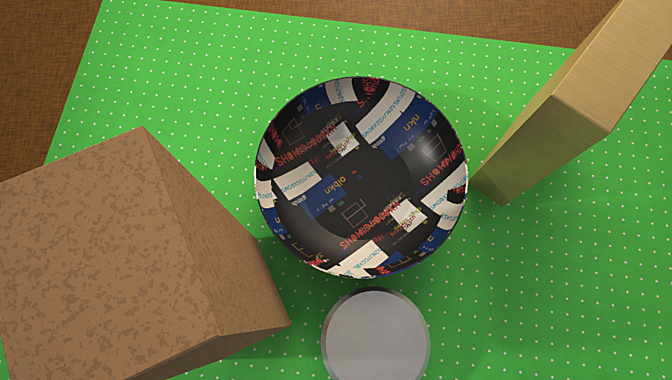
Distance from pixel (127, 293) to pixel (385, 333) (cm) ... 22.8
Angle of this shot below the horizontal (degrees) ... 73
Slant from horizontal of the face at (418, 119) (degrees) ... 53
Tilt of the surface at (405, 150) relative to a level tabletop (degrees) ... 29
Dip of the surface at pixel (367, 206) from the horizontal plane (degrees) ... 0
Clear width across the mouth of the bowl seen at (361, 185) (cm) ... 17.3
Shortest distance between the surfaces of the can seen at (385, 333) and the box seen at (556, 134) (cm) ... 12.4
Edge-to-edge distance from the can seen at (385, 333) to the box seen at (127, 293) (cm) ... 2.6
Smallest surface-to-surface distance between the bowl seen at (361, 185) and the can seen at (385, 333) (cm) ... 0.8
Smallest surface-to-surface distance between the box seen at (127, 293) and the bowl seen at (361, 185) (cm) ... 1.7
